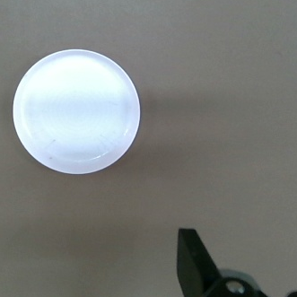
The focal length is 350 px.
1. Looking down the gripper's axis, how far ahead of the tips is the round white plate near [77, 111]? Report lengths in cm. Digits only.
35.6
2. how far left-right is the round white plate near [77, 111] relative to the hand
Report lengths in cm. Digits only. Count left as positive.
2.2
